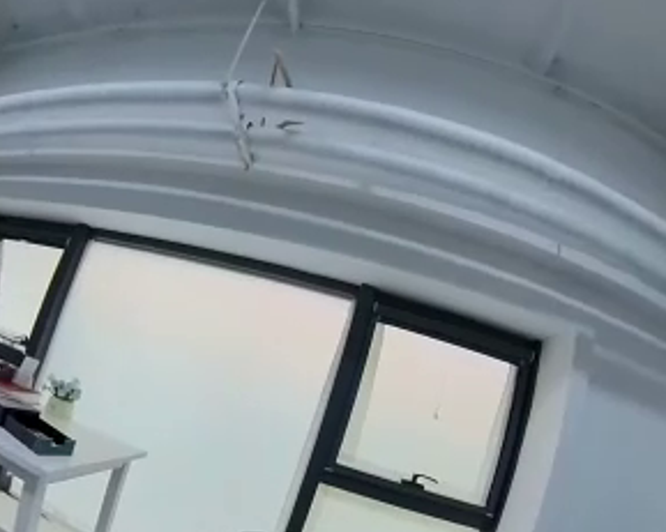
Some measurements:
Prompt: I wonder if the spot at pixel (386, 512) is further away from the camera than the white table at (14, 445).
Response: Yes

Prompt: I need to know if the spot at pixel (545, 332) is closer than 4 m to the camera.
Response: Yes

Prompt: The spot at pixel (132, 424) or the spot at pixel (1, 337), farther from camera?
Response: The spot at pixel (1, 337)

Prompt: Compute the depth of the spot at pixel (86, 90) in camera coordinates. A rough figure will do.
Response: 1.2 m

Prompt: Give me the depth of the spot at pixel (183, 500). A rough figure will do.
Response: 1.3 m

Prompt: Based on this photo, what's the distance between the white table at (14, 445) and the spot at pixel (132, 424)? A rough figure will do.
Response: 0.9 m

